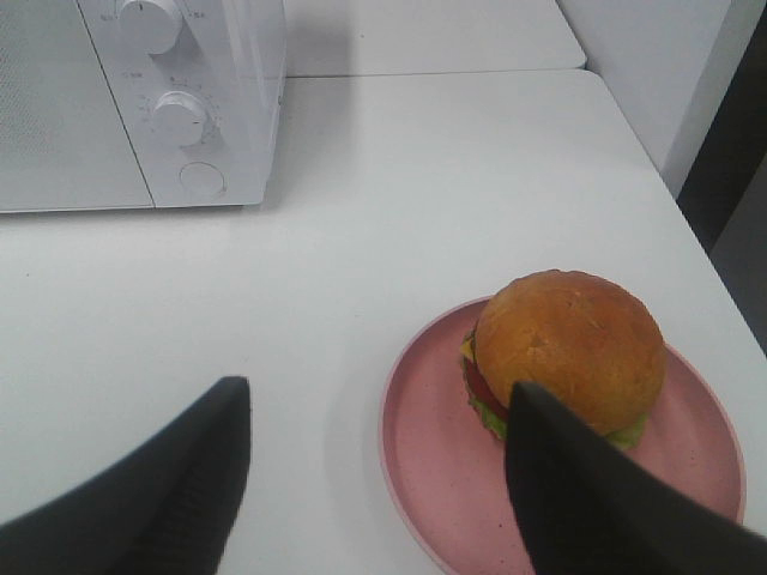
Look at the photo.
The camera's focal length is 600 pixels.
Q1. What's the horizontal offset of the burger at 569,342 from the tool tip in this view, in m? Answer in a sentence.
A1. To line the gripper up with the burger at 569,342, it needs to move 0.098 m to the right.

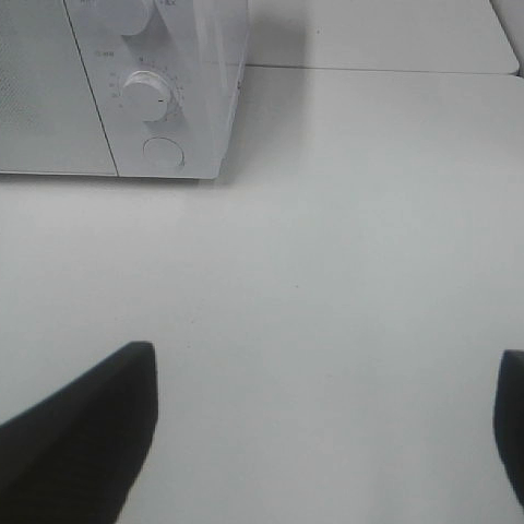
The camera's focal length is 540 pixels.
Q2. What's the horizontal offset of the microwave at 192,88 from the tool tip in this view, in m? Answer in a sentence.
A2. To line the gripper up with the microwave at 192,88, it needs to move 0.107 m to the left.

